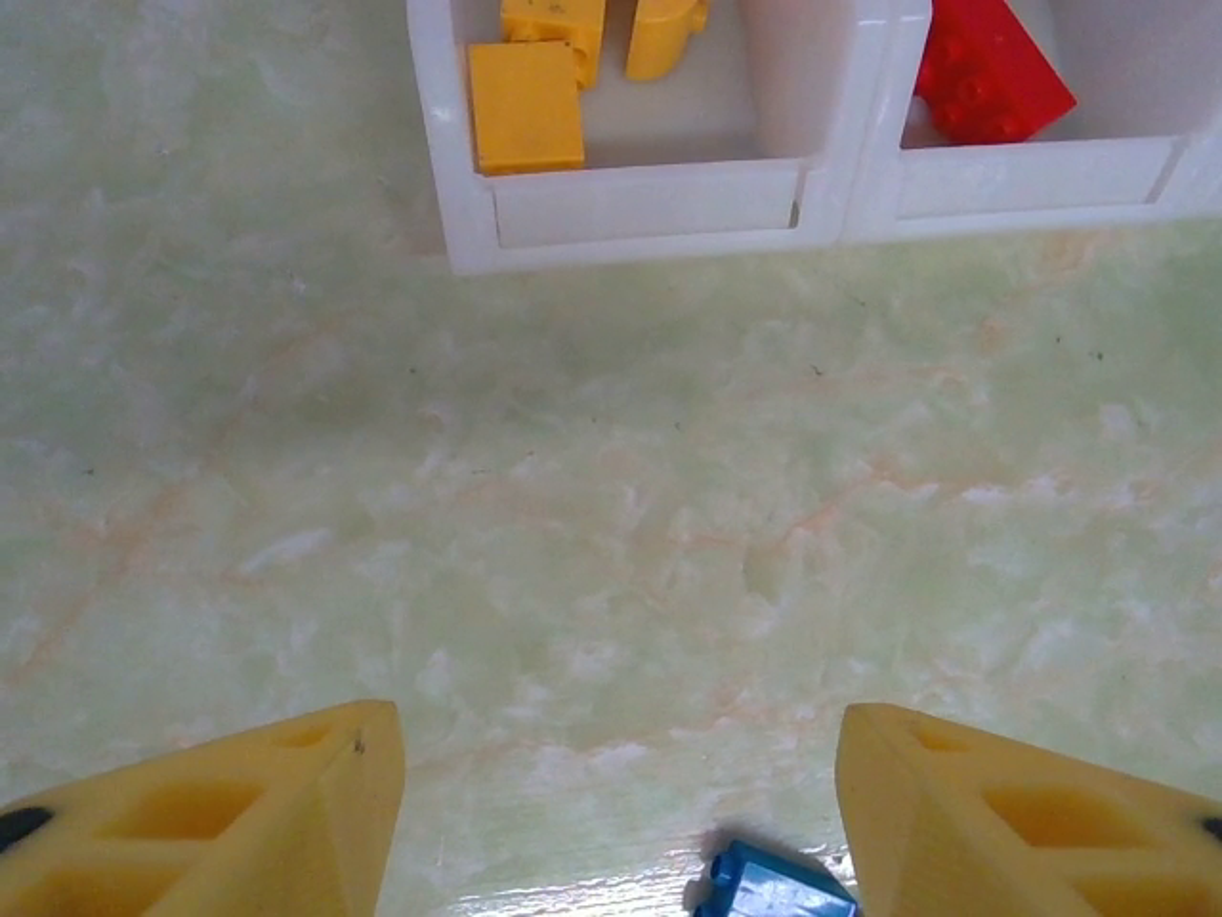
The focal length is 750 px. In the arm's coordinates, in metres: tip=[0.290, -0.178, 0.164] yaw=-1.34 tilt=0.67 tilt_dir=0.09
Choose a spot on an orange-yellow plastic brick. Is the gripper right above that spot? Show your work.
Orange-yellow plastic brick: at (524, 86)
Going straight down, the gripper lands at: (568, 620)
Error right in the image ≈ -0.019 m
Error up in the image ≈ 0.160 m
Image right, in the arm's axes = (cos(yaw), sin(yaw)) = (cos(-1.34), sin(-1.34)) = (0.229, -0.973)
Image up, in the arm's axes = (-sin(yaw), cos(yaw)) = (0.973, 0.229)
Move = error right × image right + error up × image up = -0.019 × (0.229, -0.973) + 0.160 × (0.973, 0.229) = (0.151, 0.055) m
Target = tip + move = (0.290, -0.178) + (0.151, 0.055) = (0.441, -0.123) m
Distance to move = √(0.151² + 0.055²) = 0.161 m
Lined up (within 0.02 m)? 0.161 ≥ 0.02, so no
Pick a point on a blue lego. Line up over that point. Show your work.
Blue lego: at (757, 883)
Going straight down, the gripper lands at: (568, 620)
Error right in the image ≈ 0.059 m
Error up in the image ≈ -0.077 m
Image right, in the arm's axes = (cos(yaw), sin(yaw)) = (cos(-1.34), sin(-1.34)) = (0.229, -0.973)
Image up, in the arm's axes = (-sin(yaw), cos(yaw)) = (0.973, 0.229)
Move = error right × image right + error up × image up = 0.059 × (0.229, -0.973) + (-0.077) × (0.973, 0.229) = (-0.061, -0.075) m
Target = tip + move = (0.290, -0.178) + (-0.061, -0.075) = (0.229, -0.253) m
Distance to move = √((-0.061)² + (-0.075)²) = 0.097 m
Lined up already (within 0.02 m)? 0.097 ≥ 0.02, so no
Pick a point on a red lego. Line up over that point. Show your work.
Red lego: at (986, 85)
Going straight down, the gripper lands at: (568, 620)
Error right in the image ≈ 0.132 m
Error up in the image ≈ 0.176 m
Image right, in the arm's axes = (cos(yaw), sin(yaw)) = (cos(-1.34), sin(-1.34)) = (0.229, -0.973)
Image up, in the arm's axes = (-sin(yaw), cos(yaw)) = (0.973, 0.229)
Move = error right × image right + error up × image up = 0.132 × (0.229, -0.973) + 0.176 × (0.973, 0.229) = (0.201, -0.088) m
Target = tip + move = (0.290, -0.178) + (0.201, -0.088) = (0.491, -0.266) m
Distance to move = √(0.201² + (-0.088)²) = 0.219 m
Lined up already (within 0.02 m)? 0.219 ≥ 0.02, so no
